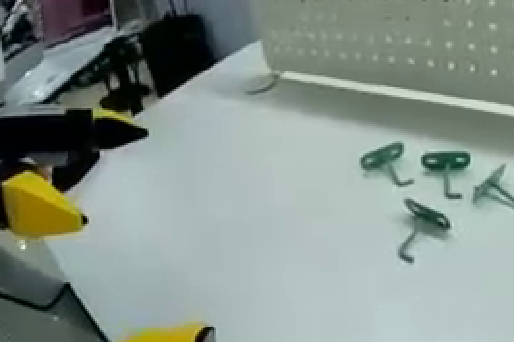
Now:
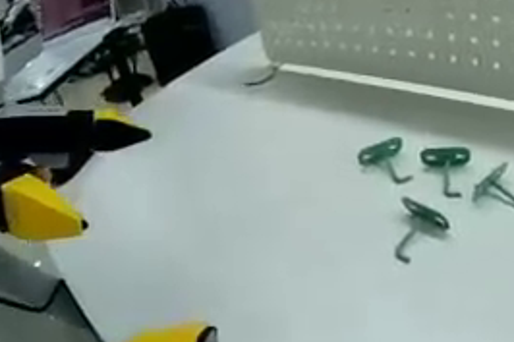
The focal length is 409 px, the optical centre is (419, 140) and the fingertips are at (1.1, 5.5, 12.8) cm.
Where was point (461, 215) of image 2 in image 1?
[462, 215]
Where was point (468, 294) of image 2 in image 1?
[470, 292]
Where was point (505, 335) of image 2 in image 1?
[506, 331]
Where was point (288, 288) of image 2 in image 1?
[293, 289]
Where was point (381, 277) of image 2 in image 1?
[383, 278]
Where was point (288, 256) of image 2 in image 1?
[293, 257]
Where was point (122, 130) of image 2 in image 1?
[120, 128]
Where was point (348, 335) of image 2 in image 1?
[353, 333]
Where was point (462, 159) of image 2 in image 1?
[462, 162]
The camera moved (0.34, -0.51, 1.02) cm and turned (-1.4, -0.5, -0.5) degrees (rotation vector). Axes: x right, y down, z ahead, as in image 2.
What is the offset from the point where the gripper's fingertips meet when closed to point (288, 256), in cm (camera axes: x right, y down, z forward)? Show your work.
In image 1: (293, 257)
Lens distortion: large, but it has little effect on this depth
With the camera's turn undone = (293, 257) rotated by (1.4, 0.5, 0.5) degrees = (297, 245)
Shift in y = 245 - 256 = -11 px
Pixels from centre = 245 - 140 = 105 px
Depth = (focal length * move down - pixels from centre * move ahead) / shift = (409 * (-0.51) - 105 * 1.02) / (-11) = (-208.59 - 107.1) / (-11) = -315.69 / (-11) = 28.7 cm
Right of the camera ~ -9.8 cm
Down from the camera ~ 8.6 cm
Offset = (right, down, depth) - fingertips = (-9.8, 8.6, 28.7) - (1.1, 5.5, 12.8) = (-10.9, 3.1, 15.9) cm
Between the fingers? no
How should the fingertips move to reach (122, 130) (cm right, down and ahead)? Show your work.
In image 1: (120, 128)
Lens distortion: too large to triangulate
Estimated depth ~ 24.1 cm
Right of the camera ~ -21.6 cm
Down from the camera ~ -0.8 cm
Offset = (right, down, depth) - fingertips = (-21.6, -0.8, 24.1) - (1.1, 5.5, 12.8) = (-22.7, -6.3, 11.3) cm
Between the fingers? no
